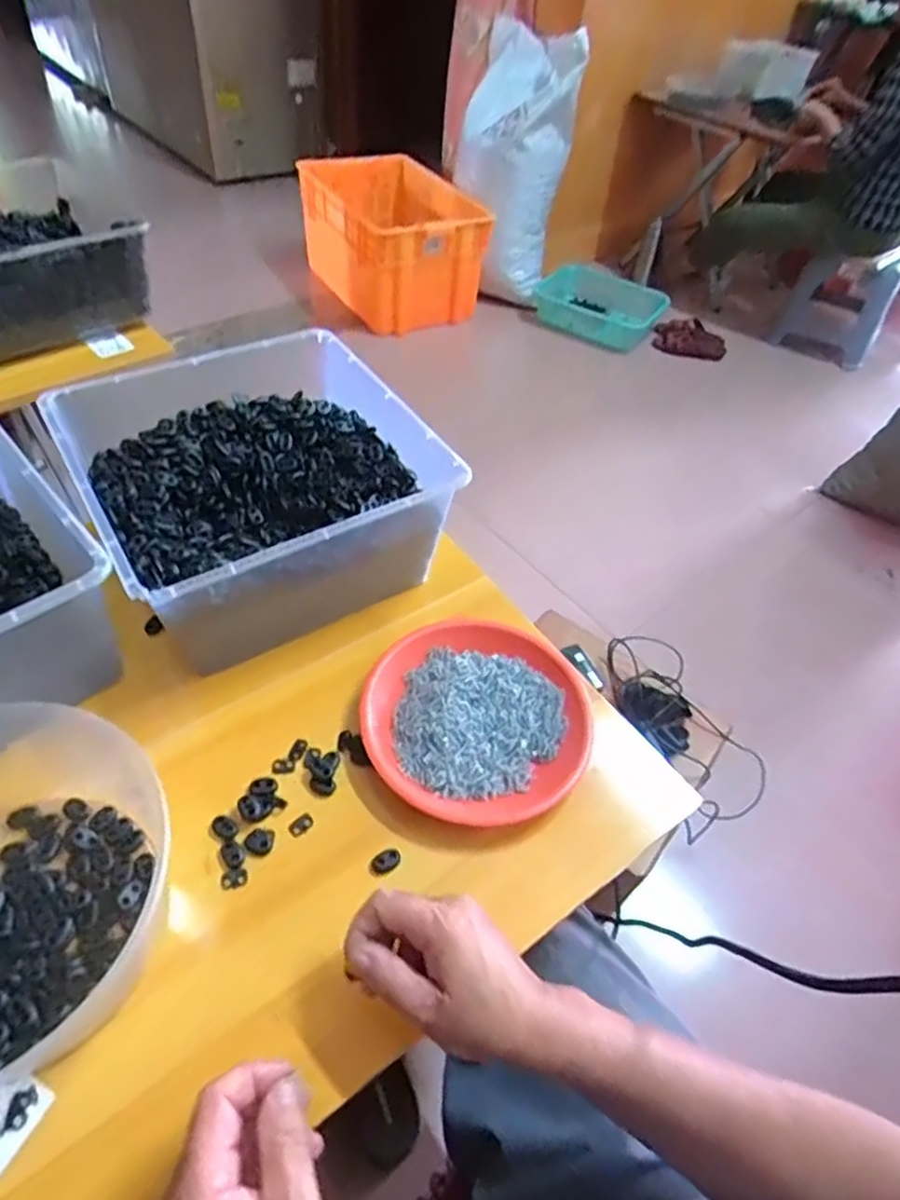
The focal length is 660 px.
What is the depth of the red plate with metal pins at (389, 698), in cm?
56.3
